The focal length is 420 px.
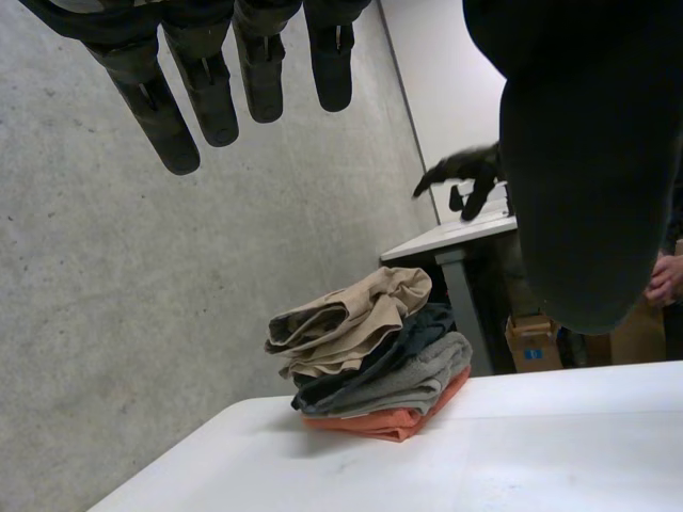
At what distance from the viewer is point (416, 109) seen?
2.520 meters

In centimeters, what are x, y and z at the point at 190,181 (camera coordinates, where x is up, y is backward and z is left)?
(17.4, -93.7, 34.1)

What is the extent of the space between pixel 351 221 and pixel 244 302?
2.343ft

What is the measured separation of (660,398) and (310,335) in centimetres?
42.4

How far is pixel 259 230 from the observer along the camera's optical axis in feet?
3.654

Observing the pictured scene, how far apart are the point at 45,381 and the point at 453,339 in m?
0.592

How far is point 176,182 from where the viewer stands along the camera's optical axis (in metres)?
0.899

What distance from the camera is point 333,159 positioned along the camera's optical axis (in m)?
1.594

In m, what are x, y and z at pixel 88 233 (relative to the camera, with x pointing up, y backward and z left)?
(0.045, -0.708, 0.433)

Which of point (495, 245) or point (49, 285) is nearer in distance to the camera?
point (49, 285)

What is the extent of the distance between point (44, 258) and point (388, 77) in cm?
222.2

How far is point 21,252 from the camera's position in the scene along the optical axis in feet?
2.014

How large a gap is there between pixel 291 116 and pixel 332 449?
1110 mm

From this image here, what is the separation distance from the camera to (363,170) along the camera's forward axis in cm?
182.7

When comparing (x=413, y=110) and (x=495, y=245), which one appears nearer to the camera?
(x=495, y=245)

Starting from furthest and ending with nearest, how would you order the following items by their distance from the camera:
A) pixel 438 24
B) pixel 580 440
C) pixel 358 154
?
pixel 438 24 > pixel 358 154 > pixel 580 440

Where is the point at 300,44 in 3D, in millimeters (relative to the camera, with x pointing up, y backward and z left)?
(808, -1562, 158)

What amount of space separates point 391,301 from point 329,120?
1251mm

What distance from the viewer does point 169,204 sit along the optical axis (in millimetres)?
870

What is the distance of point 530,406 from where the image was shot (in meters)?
0.535

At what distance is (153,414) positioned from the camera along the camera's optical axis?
74.0 cm

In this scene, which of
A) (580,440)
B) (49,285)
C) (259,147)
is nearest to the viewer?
(580,440)

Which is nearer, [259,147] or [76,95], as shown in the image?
[76,95]
